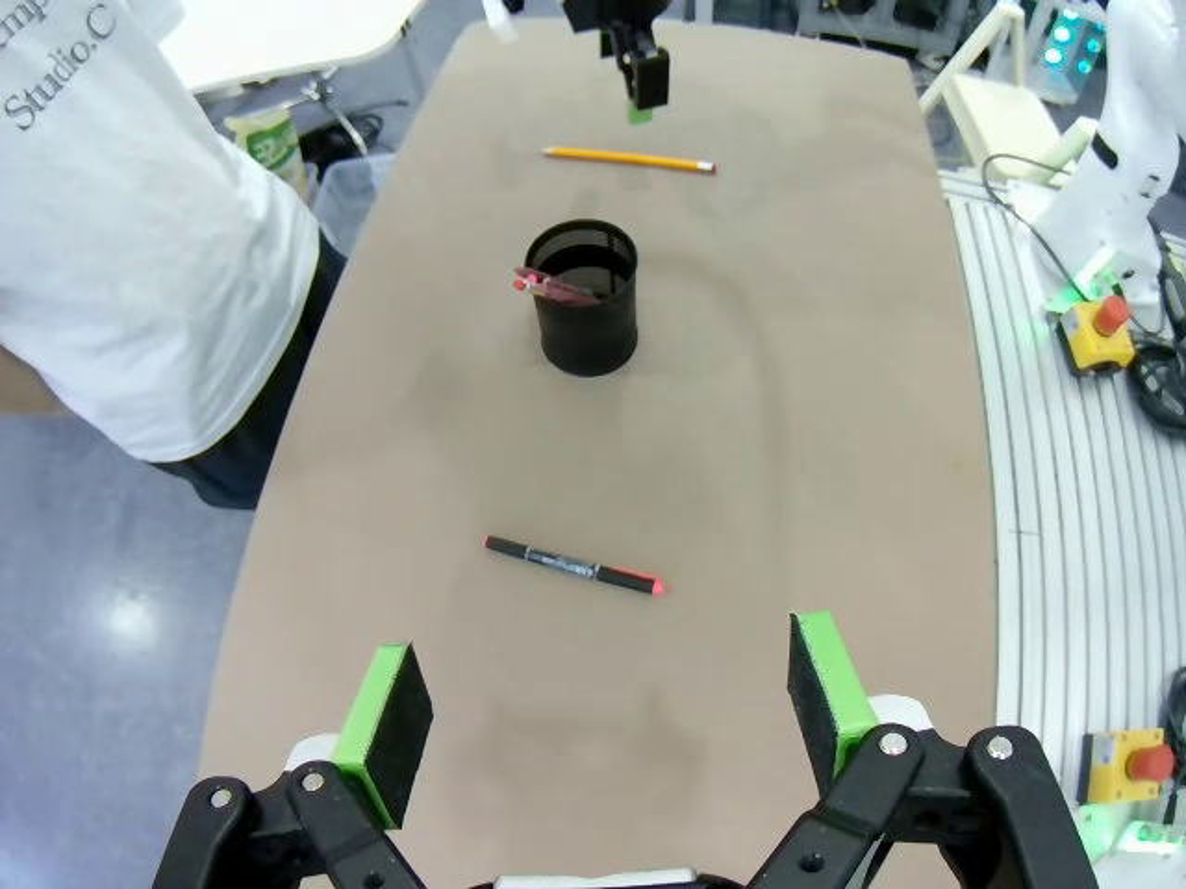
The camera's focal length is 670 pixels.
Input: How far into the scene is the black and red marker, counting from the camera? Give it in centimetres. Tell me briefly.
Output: Estimated at 47.1 centimetres.
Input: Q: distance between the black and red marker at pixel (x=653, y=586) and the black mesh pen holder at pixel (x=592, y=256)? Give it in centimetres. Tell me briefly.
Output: It's about 25.7 centimetres.
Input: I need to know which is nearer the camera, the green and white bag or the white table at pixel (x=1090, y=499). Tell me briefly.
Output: That's the white table.
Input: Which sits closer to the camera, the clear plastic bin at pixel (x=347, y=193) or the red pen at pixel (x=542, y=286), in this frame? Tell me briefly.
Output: The red pen is closer to the camera.
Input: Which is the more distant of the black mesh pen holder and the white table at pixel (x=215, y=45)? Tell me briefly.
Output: The white table lies farther out.
